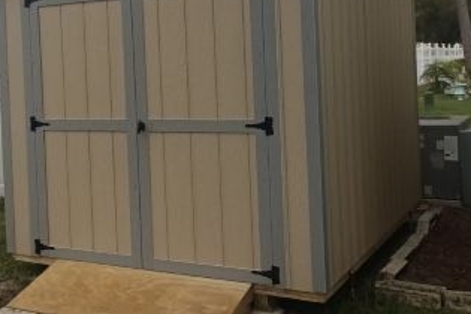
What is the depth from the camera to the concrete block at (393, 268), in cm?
439.8
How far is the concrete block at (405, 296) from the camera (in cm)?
410.5
